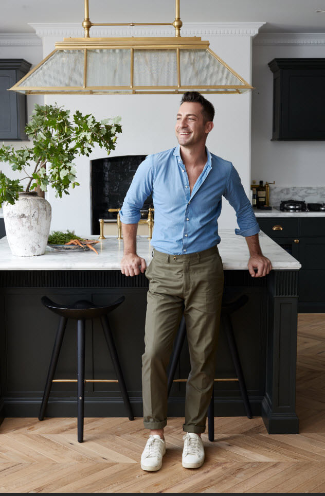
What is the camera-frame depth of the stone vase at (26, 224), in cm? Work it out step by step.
Opposite edges: (26, 192), (26, 257)
True size across the view ≈ 35.5 cm
Size in the image = 257 - 192 = 65 px
Focal length ≈ 530 px
Depth = focal length · true size / size in the image = 530 · 35.5 / 65 = 289.5 cm
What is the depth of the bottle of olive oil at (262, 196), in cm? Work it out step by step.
Opposite edges: (261, 180), (261, 208)
True size across the view ≈ 30.8 cm
Size in the image = 208 - 180 = 28 px
Depth = focal length · true size / size in the image = 530 · 30.8 / 28 = 583.0 cm
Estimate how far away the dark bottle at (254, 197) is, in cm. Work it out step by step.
Opposite edges: (254, 188), (254, 207)
True size across the view ≈ 21.7 cm
Size in the image = 207 - 188 = 19 px
Depth = focal length · true size / size in the image = 530 · 21.7 / 19 = 605.3 cm
